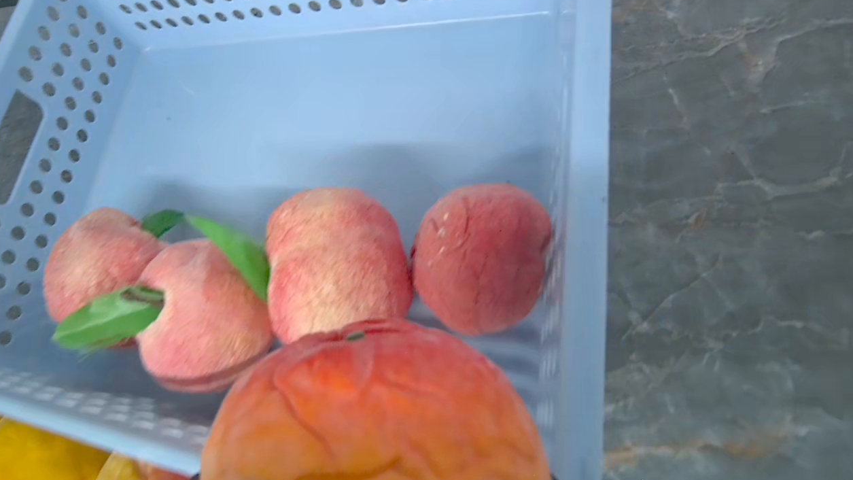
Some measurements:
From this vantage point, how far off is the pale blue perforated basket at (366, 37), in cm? 29.8 cm
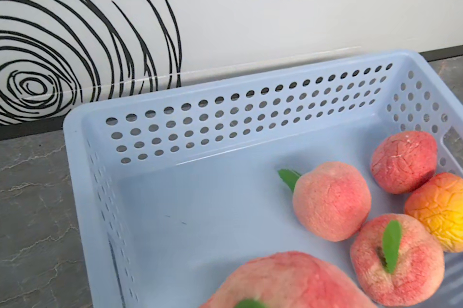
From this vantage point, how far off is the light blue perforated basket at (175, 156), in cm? 31.5 cm
